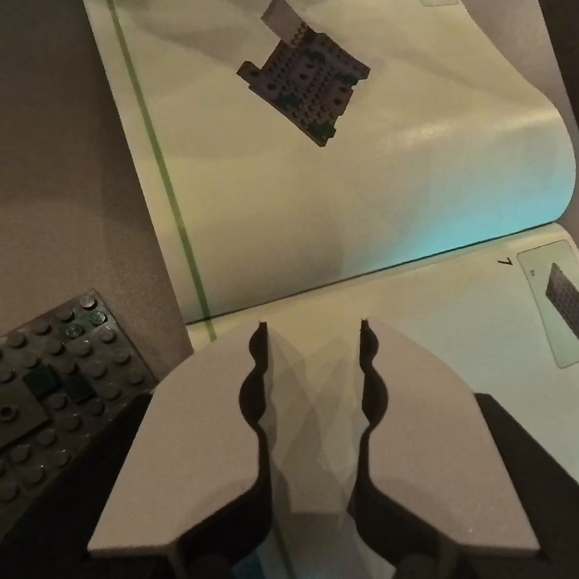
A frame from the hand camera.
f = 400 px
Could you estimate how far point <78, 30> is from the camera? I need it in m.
0.180 meters

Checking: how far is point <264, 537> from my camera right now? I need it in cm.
7.0 centimeters

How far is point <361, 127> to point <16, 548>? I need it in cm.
16.5 centimeters

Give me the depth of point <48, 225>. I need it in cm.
15.2 centimeters

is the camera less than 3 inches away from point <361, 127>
no

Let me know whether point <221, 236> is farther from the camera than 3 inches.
yes

